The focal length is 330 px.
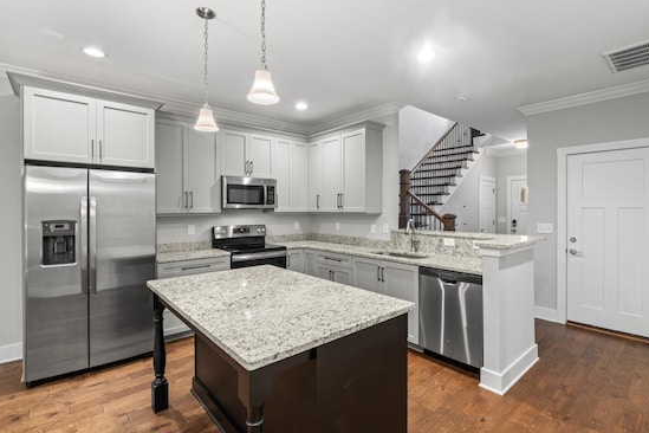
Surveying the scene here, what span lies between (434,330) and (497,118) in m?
3.30

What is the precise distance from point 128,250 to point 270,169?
2050 millimetres

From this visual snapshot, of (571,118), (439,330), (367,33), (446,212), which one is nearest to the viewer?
(367,33)

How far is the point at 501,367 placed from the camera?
2475mm

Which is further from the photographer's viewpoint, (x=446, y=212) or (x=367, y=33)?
(x=446, y=212)

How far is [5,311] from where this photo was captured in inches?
127

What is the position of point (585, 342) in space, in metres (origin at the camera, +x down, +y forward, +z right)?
(1.30, 3.28, 2.71)

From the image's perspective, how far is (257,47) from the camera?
265 centimetres

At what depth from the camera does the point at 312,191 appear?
4.92 metres

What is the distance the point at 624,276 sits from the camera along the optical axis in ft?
11.1

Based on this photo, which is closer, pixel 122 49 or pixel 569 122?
pixel 122 49

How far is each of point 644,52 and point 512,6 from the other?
150cm

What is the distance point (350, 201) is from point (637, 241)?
3.16m

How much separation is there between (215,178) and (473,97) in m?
3.23

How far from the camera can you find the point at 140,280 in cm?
319

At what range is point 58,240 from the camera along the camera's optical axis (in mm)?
2851

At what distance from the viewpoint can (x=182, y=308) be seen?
1651 mm

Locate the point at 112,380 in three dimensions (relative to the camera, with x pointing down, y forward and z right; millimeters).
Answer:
(1363, 2850, -1756)

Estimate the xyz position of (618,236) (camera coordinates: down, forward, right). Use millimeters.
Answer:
(211, 3415, 3207)

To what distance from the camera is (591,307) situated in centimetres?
363

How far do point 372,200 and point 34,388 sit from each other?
3.62 meters

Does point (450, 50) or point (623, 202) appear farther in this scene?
point (623, 202)

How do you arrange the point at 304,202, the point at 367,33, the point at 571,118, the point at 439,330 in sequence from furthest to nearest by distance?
the point at 304,202 > the point at 571,118 > the point at 439,330 > the point at 367,33
